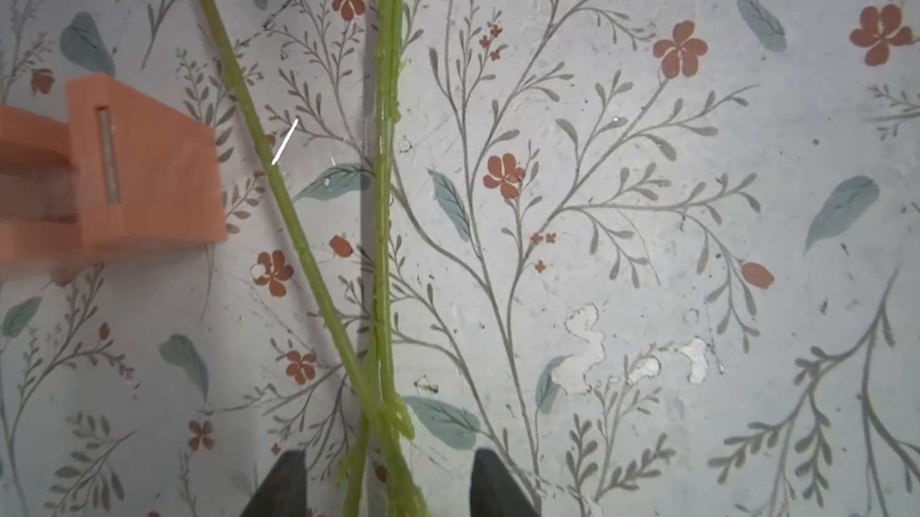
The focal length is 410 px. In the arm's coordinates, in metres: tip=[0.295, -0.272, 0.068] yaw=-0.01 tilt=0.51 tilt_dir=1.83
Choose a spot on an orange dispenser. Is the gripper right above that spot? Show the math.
Orange dispenser: pixel (132, 155)
Going straight down, the gripper lands at: (423, 381)
Offset right in the image ≈ -0.084 m
Offset up in the image ≈ 0.074 m
Image right, in the arm's axes = (cos(yaw), sin(yaw)) = (cos(-0.01), sin(-0.01)) = (1.000, -0.010)
Image up, in the arm's axes = (-sin(yaw), cos(yaw)) = (0.010, 1.000)
Move = offset right × image right + offset up × image up = -0.084 × (1.000, -0.010) + 0.074 × (0.010, 1.000) = (-0.083, 0.075) m
New position = tip + move = (0.295, -0.272) + (-0.083, 0.075) = (0.212, -0.197) m
Length of the move = √((-0.083)² + 0.075²) = 0.112 m
Lined up (within 0.02 m)? 0.112 ≥ 0.02, so no
